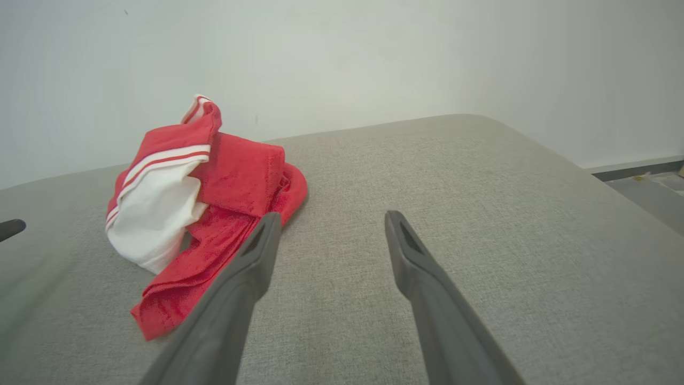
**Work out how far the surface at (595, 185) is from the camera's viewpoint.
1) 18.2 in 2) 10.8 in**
2

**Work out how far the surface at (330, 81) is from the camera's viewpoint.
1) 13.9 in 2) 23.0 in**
2

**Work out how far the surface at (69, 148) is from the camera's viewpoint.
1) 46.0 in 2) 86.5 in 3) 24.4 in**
3

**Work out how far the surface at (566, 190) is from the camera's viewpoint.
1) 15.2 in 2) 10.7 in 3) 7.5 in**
2

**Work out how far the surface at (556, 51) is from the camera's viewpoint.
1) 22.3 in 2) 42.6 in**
1

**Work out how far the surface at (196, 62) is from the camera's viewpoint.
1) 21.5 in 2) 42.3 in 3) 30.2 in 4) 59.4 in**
1

